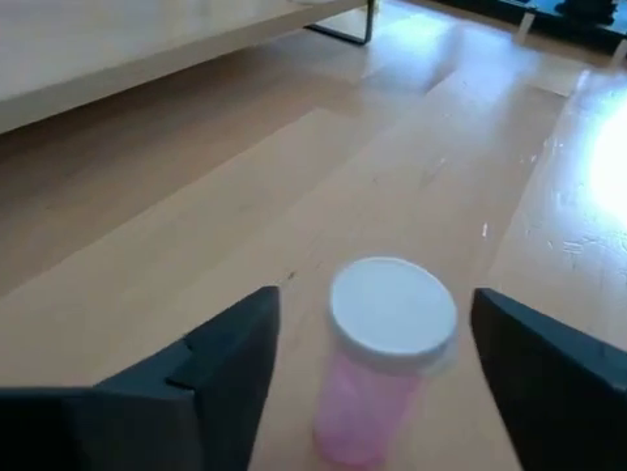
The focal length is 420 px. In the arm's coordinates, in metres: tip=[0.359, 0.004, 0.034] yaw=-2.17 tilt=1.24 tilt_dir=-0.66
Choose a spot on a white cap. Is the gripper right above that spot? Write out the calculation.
White cap: pixel (388, 343)
Going straight down, the gripper lands at: (376, 313)
Offset right in the picture ≈ -0.004 m
Offset up in the picture ≈ -0.023 m
Picture right, in the arm's axes = (cos(yaw), sin(yaw)) = (cos(-2.17), sin(-2.17)) = (-0.564, -0.826)
Picture up, in the arm's axes = (-sin(yaw), cos(yaw)) = (0.826, -0.564)
Move = offset right * picture right + offset up * picture up = -0.004 * (-0.564, -0.826) + (-0.023) * (0.826, -0.564) = (-0.017, 0.016) m
New position = tip + move = (0.359, 0.004) + (-0.017, 0.016) = (0.342, 0.020) m
Length of the move = sqrt((-0.017)^2 + 0.016^2) = 0.023 m
Lined up (within 0.02 m)? 0.023 >= 0.02, so no
